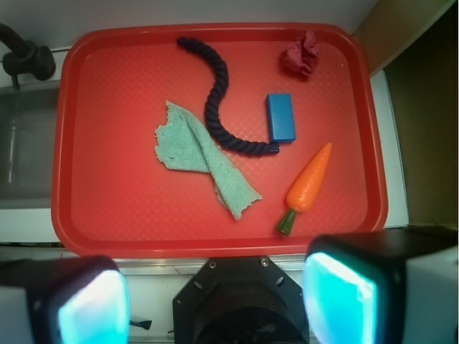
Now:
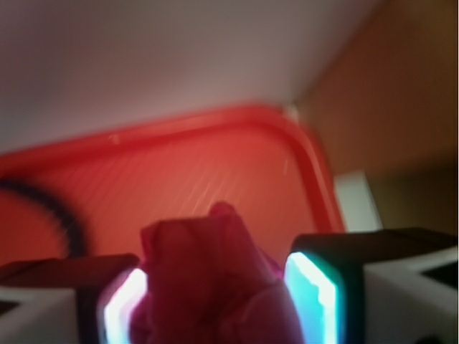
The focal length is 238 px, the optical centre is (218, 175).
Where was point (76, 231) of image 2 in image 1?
[214, 68]
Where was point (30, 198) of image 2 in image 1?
[188, 46]
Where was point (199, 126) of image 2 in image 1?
[293, 24]
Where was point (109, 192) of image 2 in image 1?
[236, 51]
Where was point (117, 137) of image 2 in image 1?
[245, 21]
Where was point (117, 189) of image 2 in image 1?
[241, 50]
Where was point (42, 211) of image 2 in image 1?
[195, 55]
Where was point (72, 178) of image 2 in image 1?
[215, 40]
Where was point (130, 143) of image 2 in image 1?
[252, 26]
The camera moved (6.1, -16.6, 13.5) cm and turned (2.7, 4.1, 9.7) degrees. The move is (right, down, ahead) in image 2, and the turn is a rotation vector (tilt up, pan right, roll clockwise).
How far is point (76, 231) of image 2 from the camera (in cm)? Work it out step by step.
In image 1: (214, 68)
Lens distortion: small
Corrected for the turn = (214, 68) rotated by (-2.7, -4.1, -9.7) degrees = (180, 84)
Disparity in y = 84 - 231 = -147 px
Pixels from centre = 84 - 175 = -91 px
Depth = (focal length × move down - pixels from centre × move ahead) / disparity = (238 × (-16.6) - (-91) × 13.5) / (-147) = (-3950.8 - (-1228.5)) / (-147) = -2722.3 / (-147) = 18.5 cm
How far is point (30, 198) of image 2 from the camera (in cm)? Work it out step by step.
In image 1: (188, 46)
Lens distortion: too large to triangulate
Estimated depth ≈ 18.0 cm
